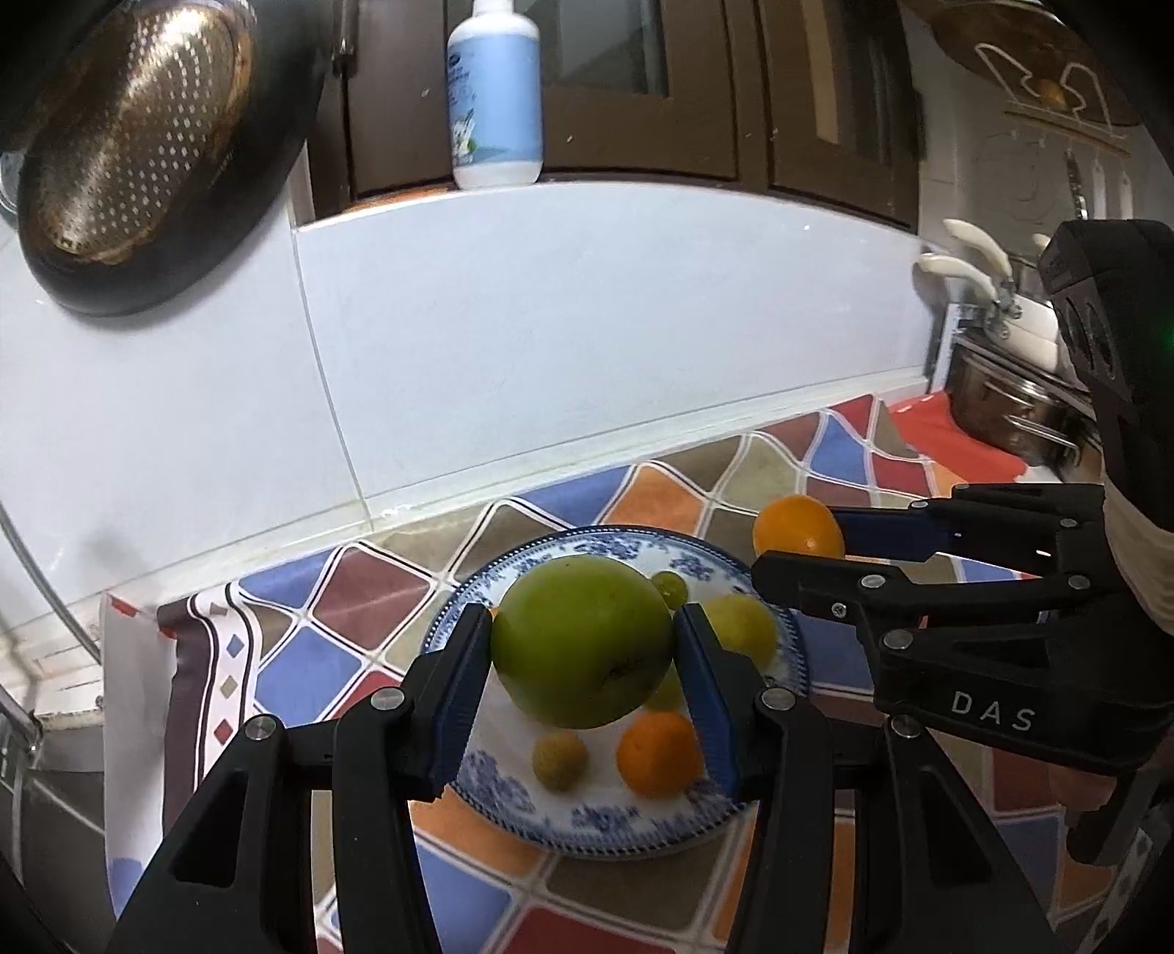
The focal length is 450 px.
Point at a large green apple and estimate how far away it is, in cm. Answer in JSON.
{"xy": [584, 641], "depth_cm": 9.5}
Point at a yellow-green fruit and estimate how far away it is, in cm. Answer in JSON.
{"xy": [743, 624], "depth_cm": 21.0}
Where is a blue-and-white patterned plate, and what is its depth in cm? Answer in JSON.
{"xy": [588, 826], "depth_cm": 16.1}
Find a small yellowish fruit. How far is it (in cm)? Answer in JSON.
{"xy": [560, 762], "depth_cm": 18.0}
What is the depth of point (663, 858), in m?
0.152
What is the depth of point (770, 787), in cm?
6.1
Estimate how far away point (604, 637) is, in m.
0.097
